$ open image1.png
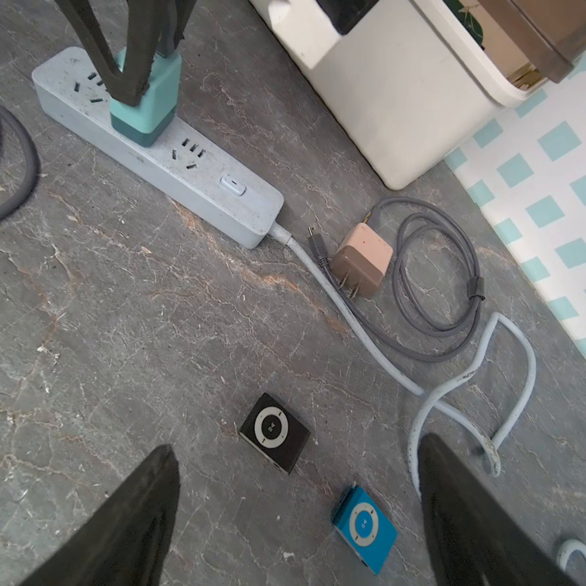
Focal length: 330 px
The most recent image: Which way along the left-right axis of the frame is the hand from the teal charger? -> right
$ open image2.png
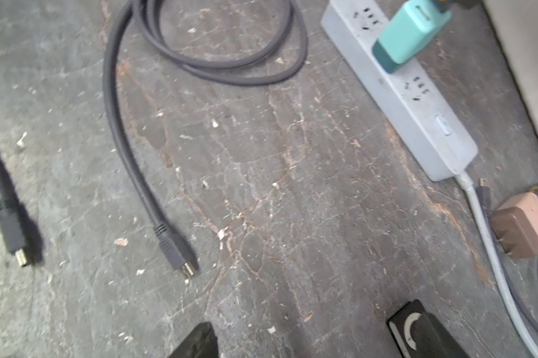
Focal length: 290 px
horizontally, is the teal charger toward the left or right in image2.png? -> right
